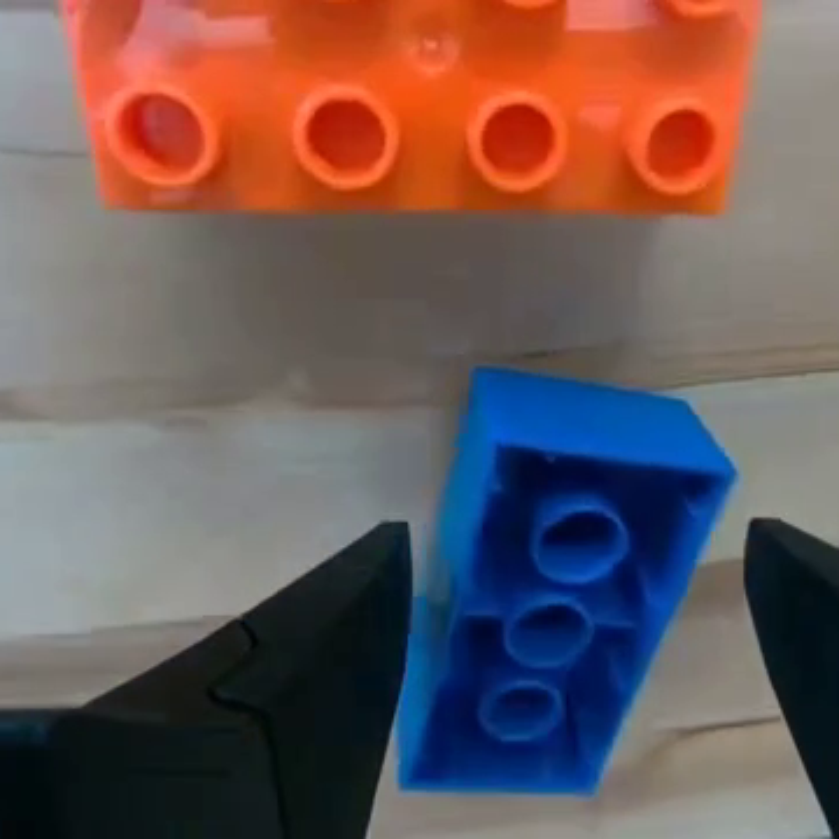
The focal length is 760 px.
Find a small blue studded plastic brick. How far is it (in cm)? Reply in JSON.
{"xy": [560, 586], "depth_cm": 10.2}
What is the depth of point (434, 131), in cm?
7.5
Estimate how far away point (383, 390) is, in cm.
10.9
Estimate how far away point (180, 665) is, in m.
0.07
